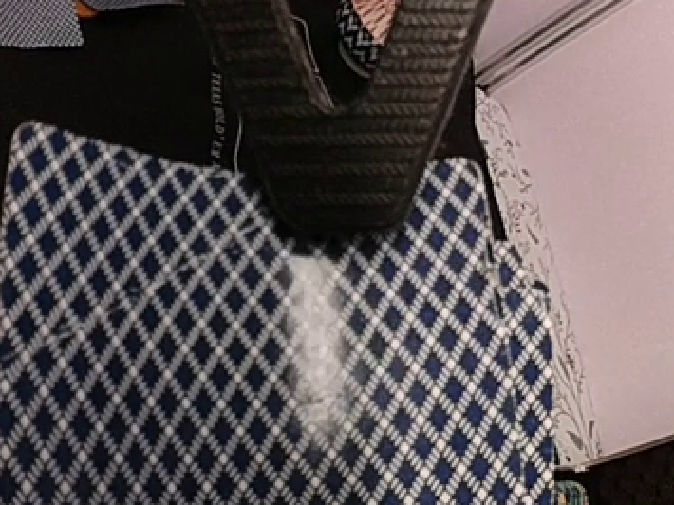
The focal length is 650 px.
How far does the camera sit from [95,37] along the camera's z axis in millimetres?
393

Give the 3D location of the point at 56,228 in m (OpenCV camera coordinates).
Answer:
(-0.028, -0.003, 0.061)

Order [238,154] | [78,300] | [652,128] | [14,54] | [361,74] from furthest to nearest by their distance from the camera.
[652,128] → [361,74] → [238,154] → [14,54] → [78,300]

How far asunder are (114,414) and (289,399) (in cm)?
1.8

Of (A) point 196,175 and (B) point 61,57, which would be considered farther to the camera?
(B) point 61,57

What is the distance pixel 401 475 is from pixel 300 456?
11 mm

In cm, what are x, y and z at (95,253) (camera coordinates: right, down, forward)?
(-2.4, 0.0, 6.2)

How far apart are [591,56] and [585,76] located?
31mm

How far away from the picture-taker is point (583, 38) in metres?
0.771

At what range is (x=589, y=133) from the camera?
2.427 ft

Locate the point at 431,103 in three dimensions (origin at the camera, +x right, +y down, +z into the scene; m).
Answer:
(0.011, -0.017, 0.072)

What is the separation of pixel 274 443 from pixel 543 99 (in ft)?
2.688

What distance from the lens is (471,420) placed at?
0.227 ft

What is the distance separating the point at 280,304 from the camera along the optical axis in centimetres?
6.9

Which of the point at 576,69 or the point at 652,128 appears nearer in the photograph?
the point at 652,128

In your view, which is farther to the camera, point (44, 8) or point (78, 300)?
point (44, 8)

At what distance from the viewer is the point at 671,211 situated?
2.097 feet

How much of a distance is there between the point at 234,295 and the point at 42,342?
2.0 cm

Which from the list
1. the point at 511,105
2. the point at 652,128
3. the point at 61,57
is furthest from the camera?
the point at 511,105

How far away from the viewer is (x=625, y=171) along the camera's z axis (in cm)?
69.2

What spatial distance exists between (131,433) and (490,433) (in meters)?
0.039

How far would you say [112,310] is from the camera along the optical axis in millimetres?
61

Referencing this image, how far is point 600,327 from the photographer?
2.207 ft
